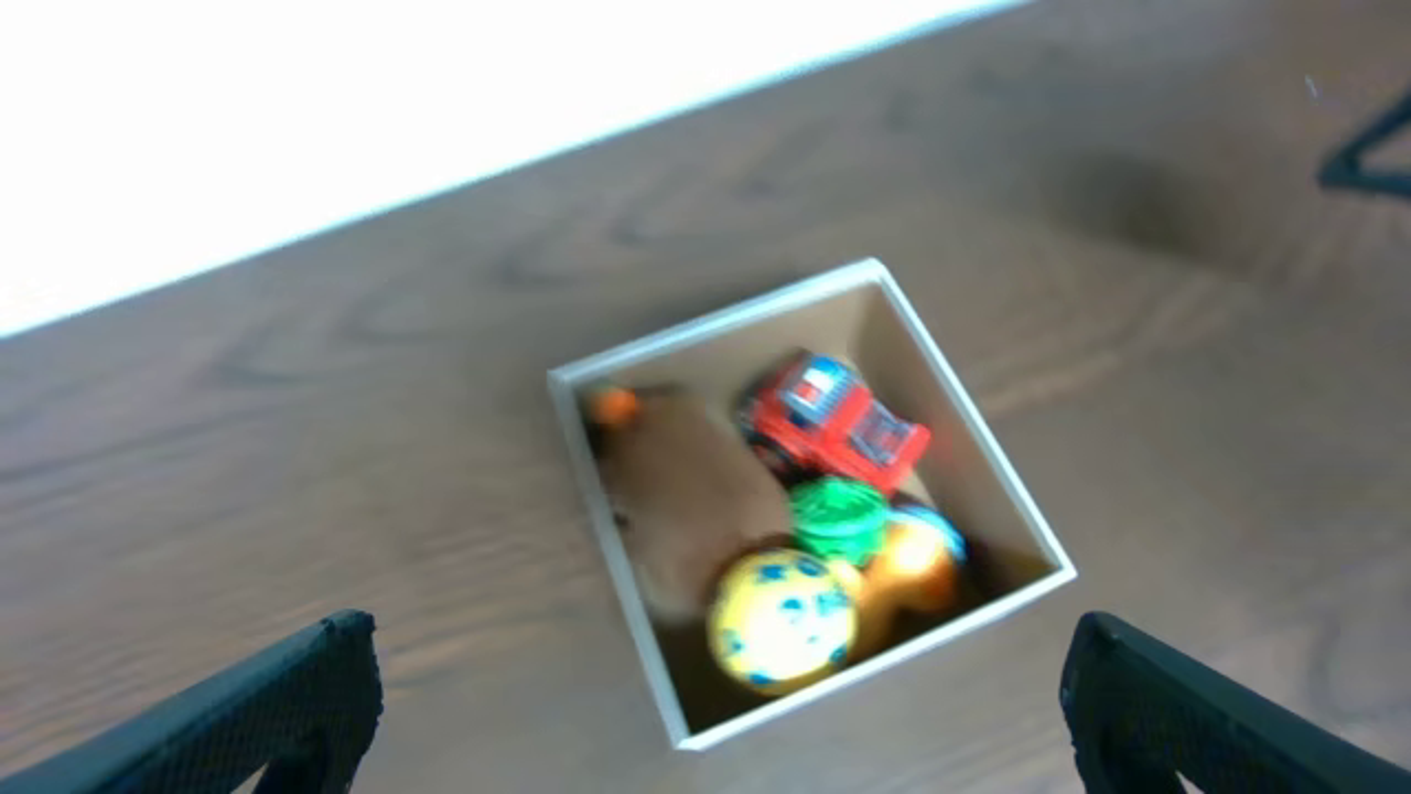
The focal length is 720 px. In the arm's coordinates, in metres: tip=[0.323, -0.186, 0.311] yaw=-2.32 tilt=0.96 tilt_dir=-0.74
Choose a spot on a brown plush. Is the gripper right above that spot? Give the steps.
Brown plush: pixel (697, 497)
Where the gripper would land: (710, 744)
Offset right in the image ≈ -0.007 m
Offset up in the image ≈ 0.109 m
Image right, in the arm's axes = (cos(yaw), sin(yaw)) = (cos(-2.32), sin(-2.32)) = (-0.681, -0.732)
Image up, in the arm's axes = (-sin(yaw), cos(yaw)) = (0.732, -0.681)
Move = offset right · image right + offset up · image up = -0.007 · (-0.681, -0.732) + 0.109 · (0.732, -0.681) = (0.085, -0.069) m
Target = tip + move = (0.323, -0.186) + (0.085, -0.069) = (0.408, -0.255) m
Distance to move = √(0.085² + (-0.069)²) = 0.109 m
Lined up (within 0.02 m)? 0.109 ≥ 0.02, so no
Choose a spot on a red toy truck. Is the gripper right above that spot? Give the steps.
Red toy truck: pixel (816, 422)
Where the gripper would land: (710, 744)
Offset right in the image ≈ 0.055 m
Offset up in the image ≈ 0.159 m
Image right, in the arm's axes = (cos(yaw), sin(yaw)) = (cos(-2.32), sin(-2.32)) = (-0.681, -0.732)
Image up, in the arm's axes = (-sin(yaw), cos(yaw)) = (0.732, -0.681)
Move = offset right · image right + offset up · image up = 0.055 · (-0.681, -0.732) + 0.159 · (0.732, -0.681) = (0.079, -0.149) m
Target = tip + move = (0.323, -0.186) + (0.079, -0.149) = (0.402, -0.335) m
Distance to move = √(0.079² + (-0.149)²) = 0.169 m
Lined up (within 0.02 m)? 0.169 ≥ 0.02, so no
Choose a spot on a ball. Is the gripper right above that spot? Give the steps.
Ball: pixel (781, 627)
Where the gripper would land: (710, 744)
Offset right in the image ≈ 0.030 m
Offset up in the image ≈ 0.046 m
Image right, in the arm's axes = (cos(yaw), sin(yaw)) = (cos(-2.32), sin(-2.32)) = (-0.681, -0.732)
Image up, in the arm's axes = (-sin(yaw), cos(yaw)) = (0.732, -0.681)
Move = offset right · image right + offset up · image up = 0.030 · (-0.681, -0.732) + 0.046 · (0.732, -0.681) = (0.013, -0.053) m
Target = tip + move = (0.323, -0.186) + (0.013, -0.053) = (0.336, -0.239) m
Distance to move = √(0.013² + (-0.053)²) = 0.055 m
Lined up (within 0.02 m)? 0.055 ≥ 0.02, so no
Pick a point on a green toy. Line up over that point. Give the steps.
Green toy: pixel (841, 506)
Where the gripper would land: (710, 744)
Offset right in the image ≈ 0.065 m
Offset up in the image ≈ 0.112 m
Image right, in the arm's axes = (cos(yaw), sin(yaw)) = (cos(-2.32), sin(-2.32)) = (-0.681, -0.732)
Image up, in the arm's axes = (-sin(yaw), cos(yaw)) = (0.732, -0.681)
Move = offset right · image right + offset up · image up = 0.065 · (-0.681, -0.732) + 0.112 · (0.732, -0.681) = (0.038, -0.124) m
Target = tip + move = (0.323, -0.186) + (0.038, -0.124) = (0.361, -0.310) m
Distance to move = √(0.038² + (-0.124)²) = 0.130 m
Lined up to begin with (within 0.02 m)? 0.130 ≥ 0.02, so no
